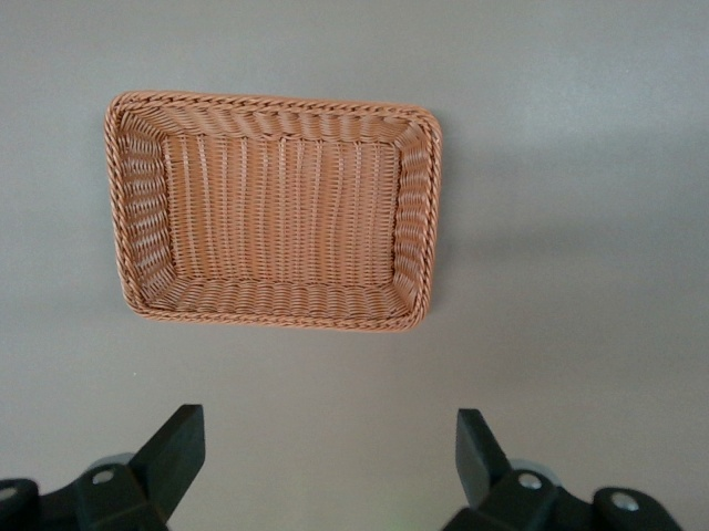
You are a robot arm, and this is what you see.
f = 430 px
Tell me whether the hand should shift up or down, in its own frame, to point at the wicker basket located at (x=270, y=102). Up.
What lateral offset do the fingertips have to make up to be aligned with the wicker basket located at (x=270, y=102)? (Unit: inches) 3.1 inches to the left.
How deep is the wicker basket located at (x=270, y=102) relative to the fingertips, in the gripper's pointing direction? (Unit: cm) 28.7 centimetres.
